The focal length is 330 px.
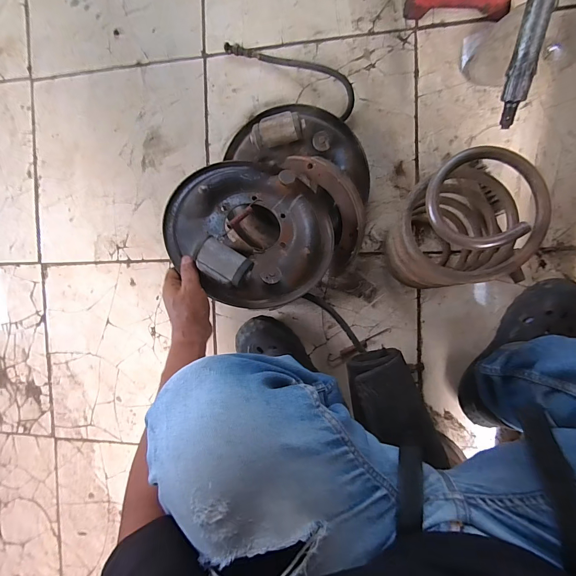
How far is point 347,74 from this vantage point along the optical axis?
2.027 ft

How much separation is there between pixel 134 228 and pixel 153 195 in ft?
0.275

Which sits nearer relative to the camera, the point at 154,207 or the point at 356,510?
the point at 356,510

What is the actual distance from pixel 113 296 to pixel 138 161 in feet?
0.961

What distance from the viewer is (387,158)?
61.7cm

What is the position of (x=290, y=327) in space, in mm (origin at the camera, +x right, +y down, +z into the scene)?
(6, 80, 667)

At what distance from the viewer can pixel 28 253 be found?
0.745m

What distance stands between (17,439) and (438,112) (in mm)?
1156

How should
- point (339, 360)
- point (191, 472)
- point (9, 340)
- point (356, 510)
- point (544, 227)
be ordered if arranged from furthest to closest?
point (9, 340) → point (339, 360) → point (544, 227) → point (356, 510) → point (191, 472)

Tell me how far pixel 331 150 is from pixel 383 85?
6.39 inches

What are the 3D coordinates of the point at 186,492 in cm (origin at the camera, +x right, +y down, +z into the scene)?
(-6.6, 13.2, 21.4)

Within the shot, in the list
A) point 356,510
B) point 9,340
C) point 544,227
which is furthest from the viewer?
point 9,340

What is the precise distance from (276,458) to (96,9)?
904 mm

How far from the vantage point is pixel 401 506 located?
13.14 inches

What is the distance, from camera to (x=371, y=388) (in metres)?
0.474

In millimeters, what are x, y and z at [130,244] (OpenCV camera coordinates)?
(-337, -94, 710)

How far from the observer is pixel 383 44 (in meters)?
0.603

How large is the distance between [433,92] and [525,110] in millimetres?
159

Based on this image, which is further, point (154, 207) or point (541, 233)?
point (154, 207)

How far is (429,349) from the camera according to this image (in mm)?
629

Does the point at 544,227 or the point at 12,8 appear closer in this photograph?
the point at 544,227

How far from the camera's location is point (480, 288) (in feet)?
1.965

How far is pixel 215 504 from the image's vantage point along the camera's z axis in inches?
8.44
